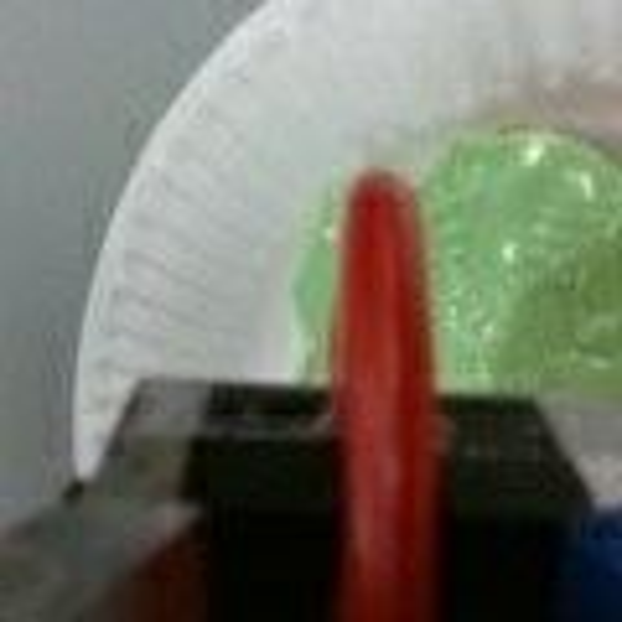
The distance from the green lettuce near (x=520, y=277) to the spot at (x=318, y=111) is 4.8 centimetres.
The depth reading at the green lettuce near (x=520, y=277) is 11.9 centimetres.
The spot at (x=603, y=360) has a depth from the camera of 11.6 centimetres.
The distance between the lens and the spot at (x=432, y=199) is 12.3 centimetres.
